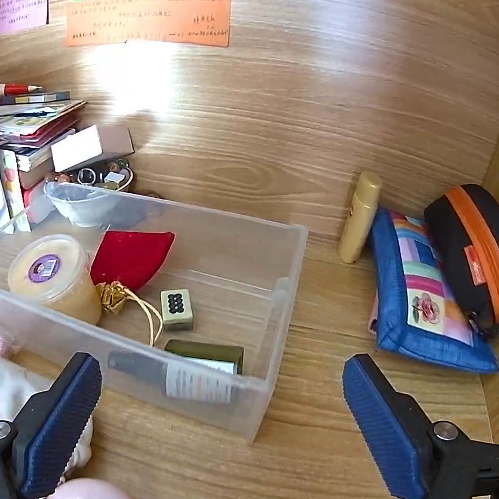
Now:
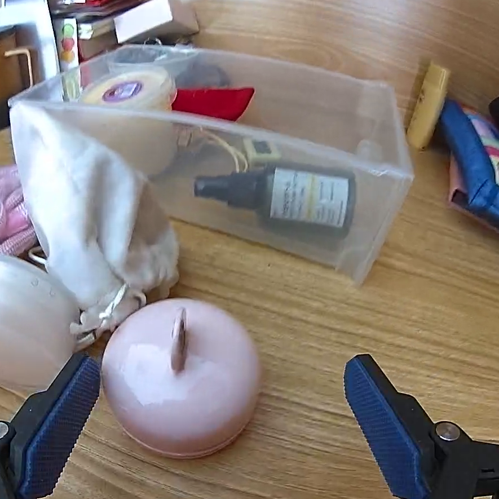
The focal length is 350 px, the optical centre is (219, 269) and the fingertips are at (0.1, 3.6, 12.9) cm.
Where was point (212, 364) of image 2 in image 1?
out of view
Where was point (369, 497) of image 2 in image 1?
out of view
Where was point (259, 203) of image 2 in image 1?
[159, 381]
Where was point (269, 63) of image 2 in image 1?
[188, 207]
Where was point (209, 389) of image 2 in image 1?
out of view
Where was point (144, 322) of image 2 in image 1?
out of view
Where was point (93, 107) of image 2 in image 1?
[15, 300]
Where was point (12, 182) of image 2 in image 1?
out of view
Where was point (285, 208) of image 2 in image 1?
[177, 391]
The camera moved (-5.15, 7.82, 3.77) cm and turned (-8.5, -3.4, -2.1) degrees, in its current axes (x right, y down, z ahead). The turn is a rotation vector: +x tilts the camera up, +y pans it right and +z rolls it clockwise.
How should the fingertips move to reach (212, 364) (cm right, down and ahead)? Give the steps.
In image 1: out of view, so can't triangulate
Estimated depth ≈ 11.6 cm
Right of the camera = (x − centre x) × depth / focal length = (212 − 219) × 11.6 / 350 = -0.2 cm
Down from the camera = (y − centre y) × depth / focal length = (364 − 269) × 11.6 / 350 = 3.1 cm
Offset = (right, down, depth) − fingertips = (-0.2, 3.1, 11.6) − (0.1, 3.6, 12.9) = (-0.3, -0.5, -1.3) cm
Between the fingers? yes
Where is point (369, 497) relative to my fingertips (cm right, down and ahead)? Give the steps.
In image 1: out of view, so can't triangulate
Estimated depth ≈ 11.5 cm
Right of the camera ≈ 6.4 cm
Down from the camera ≈ 9.7 cm
Offset = (right, down, depth) − fingertips = (6.4, 9.7, 11.5) − (0.1, 3.6, 12.9) = (6.3, 6.1, -1.4) cm
Between the fingers? no
